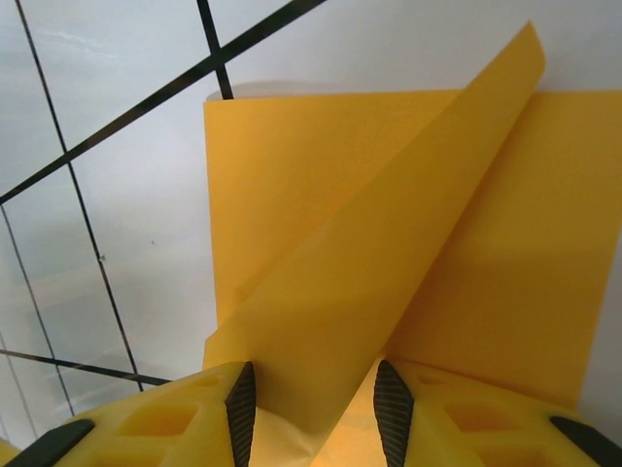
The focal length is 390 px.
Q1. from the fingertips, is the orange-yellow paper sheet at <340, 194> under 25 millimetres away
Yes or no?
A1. no

